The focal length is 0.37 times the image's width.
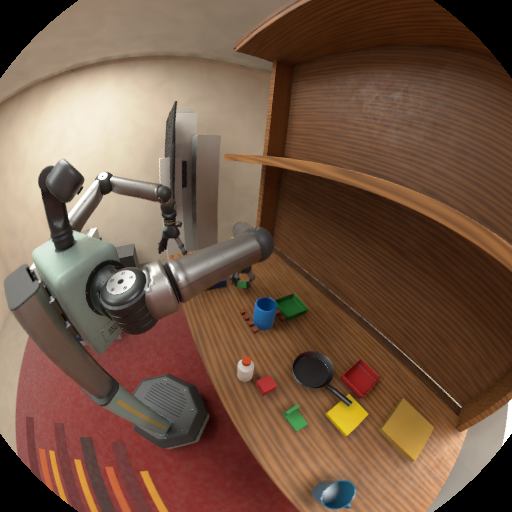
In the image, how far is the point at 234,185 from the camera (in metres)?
2.692

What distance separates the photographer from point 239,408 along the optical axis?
0.479 meters

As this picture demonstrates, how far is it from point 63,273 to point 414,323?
1208mm

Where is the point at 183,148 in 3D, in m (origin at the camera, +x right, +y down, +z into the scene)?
(-0.701, -1.039, 1.516)

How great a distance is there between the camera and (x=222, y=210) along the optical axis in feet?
9.191

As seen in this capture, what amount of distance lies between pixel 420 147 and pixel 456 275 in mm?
533

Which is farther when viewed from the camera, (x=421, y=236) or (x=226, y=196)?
(x=226, y=196)

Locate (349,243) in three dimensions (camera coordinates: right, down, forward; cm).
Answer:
(49.9, -6.7, 91.5)

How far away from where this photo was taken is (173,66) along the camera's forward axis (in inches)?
52.26

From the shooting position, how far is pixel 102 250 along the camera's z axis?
12.08 inches

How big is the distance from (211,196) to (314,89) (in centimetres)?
128.1

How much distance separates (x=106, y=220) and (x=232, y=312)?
229.4cm

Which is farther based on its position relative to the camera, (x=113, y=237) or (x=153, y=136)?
(x=113, y=237)

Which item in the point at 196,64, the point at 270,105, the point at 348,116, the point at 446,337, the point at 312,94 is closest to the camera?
the point at 446,337

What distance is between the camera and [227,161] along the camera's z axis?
2.443m

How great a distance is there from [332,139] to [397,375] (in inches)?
48.46

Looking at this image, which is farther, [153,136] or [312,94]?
[153,136]

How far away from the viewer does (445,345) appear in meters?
0.458

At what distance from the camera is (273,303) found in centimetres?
80.6

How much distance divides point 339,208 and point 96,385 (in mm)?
1266

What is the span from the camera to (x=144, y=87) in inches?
52.40

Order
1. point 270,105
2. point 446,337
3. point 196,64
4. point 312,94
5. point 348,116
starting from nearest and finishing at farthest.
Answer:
point 446,337 < point 348,116 < point 312,94 < point 270,105 < point 196,64

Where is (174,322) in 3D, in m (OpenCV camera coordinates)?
(-0.822, 0.670, 1.690)
